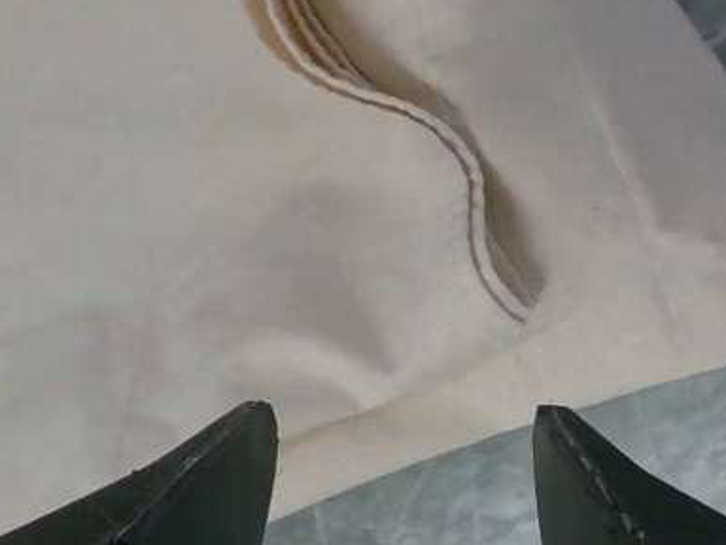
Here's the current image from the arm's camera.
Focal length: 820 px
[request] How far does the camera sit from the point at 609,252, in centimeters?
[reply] About 21.4cm.
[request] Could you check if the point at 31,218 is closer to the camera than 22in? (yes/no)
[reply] Yes.
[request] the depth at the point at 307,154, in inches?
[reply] About 10.2in.
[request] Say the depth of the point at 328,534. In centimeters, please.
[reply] About 35.6cm.
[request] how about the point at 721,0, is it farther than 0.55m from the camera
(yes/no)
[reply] No.
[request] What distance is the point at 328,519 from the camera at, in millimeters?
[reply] About 354mm.
